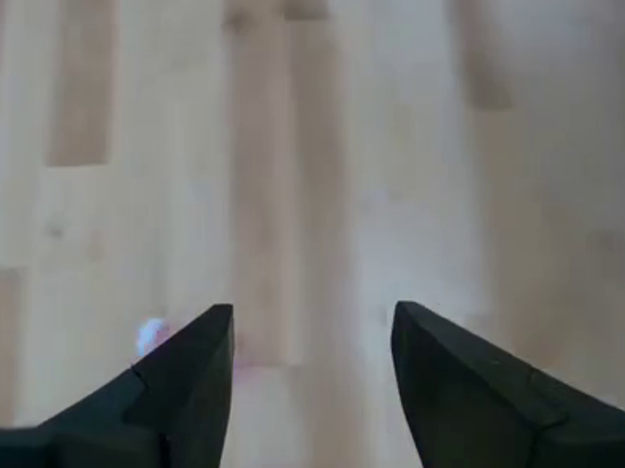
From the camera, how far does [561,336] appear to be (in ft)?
1.157

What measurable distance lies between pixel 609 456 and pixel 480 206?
1.107ft

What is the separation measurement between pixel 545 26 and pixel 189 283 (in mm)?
337

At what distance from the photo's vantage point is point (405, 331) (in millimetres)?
98

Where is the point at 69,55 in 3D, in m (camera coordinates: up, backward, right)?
(0.138, -0.383, -0.188)

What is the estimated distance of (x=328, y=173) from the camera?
372 mm

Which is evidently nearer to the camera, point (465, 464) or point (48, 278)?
point (465, 464)

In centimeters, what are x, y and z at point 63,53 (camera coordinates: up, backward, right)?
(14.0, -38.3, -19.3)

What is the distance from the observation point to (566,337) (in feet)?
1.156

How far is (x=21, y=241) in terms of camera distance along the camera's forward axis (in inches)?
13.44

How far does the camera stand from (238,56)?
1.290 ft

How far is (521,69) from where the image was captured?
40.7 centimetres

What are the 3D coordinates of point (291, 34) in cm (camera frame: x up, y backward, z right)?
(15.5, -40.2, -1.7)

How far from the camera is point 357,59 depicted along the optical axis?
399 mm

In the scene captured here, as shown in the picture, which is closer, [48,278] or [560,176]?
[48,278]

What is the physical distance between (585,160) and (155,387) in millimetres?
395

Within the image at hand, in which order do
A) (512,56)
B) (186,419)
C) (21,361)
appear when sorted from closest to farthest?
(186,419)
(21,361)
(512,56)

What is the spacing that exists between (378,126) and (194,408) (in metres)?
0.337

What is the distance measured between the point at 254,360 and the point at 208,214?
104mm

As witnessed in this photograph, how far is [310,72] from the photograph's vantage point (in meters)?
0.394

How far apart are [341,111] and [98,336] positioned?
234 millimetres

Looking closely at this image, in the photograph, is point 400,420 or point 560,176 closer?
point 400,420

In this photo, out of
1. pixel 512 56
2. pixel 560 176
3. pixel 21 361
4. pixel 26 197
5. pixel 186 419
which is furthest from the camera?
pixel 512 56
